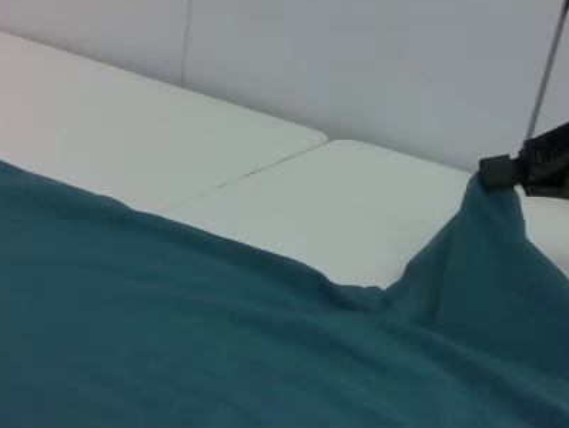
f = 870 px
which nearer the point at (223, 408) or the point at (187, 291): The point at (223, 408)
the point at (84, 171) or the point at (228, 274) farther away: The point at (84, 171)
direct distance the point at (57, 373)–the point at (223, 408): 82 millimeters
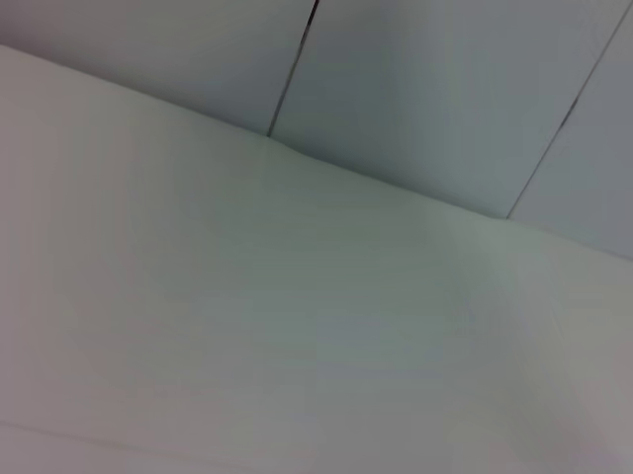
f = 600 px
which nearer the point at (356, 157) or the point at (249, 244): The point at (249, 244)
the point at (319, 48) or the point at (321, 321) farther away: The point at (319, 48)
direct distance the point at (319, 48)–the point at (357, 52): 50 millimeters
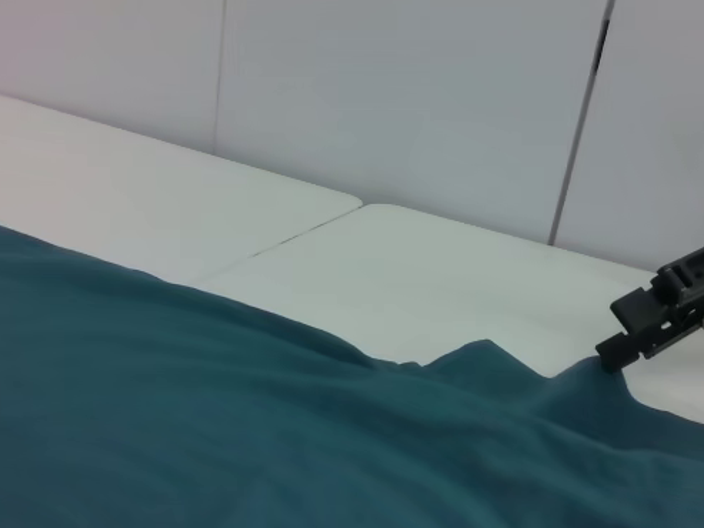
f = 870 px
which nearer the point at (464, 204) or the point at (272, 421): The point at (272, 421)
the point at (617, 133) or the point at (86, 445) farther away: The point at (617, 133)
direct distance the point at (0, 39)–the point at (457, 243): 628 millimeters
